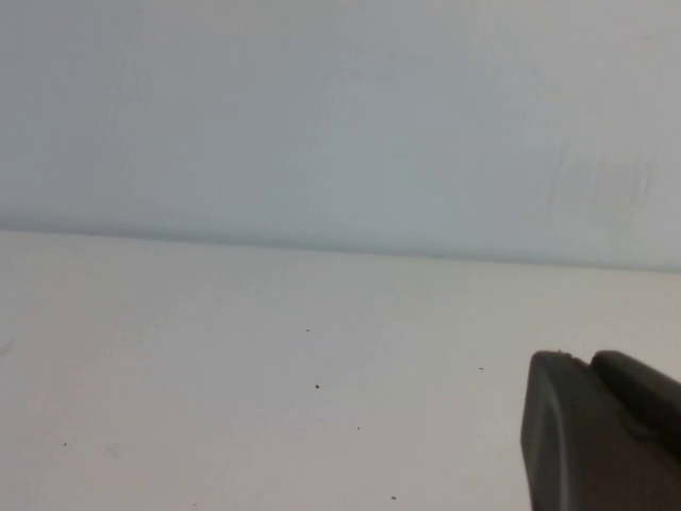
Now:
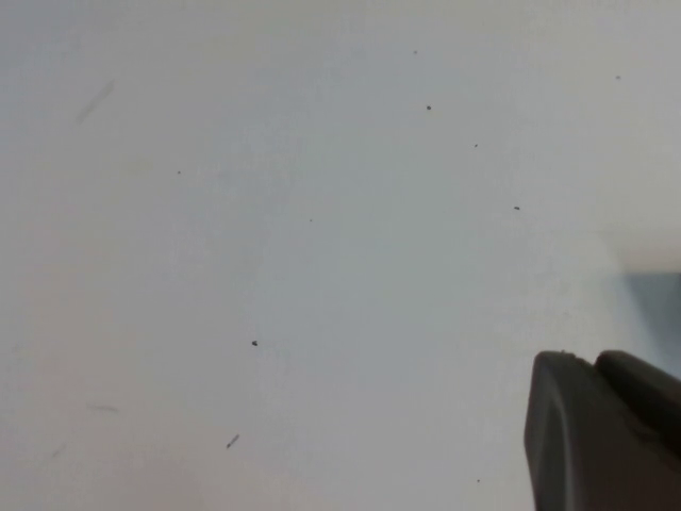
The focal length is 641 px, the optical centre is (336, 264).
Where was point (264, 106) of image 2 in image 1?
[170, 393]
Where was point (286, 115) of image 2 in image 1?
[191, 403]
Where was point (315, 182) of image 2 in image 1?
[212, 477]
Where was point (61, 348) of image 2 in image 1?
out of view
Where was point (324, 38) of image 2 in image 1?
[233, 329]
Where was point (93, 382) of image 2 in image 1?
out of view
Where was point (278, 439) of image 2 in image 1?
out of view
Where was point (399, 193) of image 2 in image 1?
[293, 493]
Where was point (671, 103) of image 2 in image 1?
hidden
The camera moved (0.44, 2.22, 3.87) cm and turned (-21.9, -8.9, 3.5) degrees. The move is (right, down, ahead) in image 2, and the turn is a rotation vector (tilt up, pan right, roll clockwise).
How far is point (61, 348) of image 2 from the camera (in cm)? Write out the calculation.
Match in image 1: out of view, so can't triangulate
Depth ≈ 29.2 cm
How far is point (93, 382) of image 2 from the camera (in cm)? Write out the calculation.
Match in image 1: out of view, so can't triangulate
Depth ≈ 27.7 cm
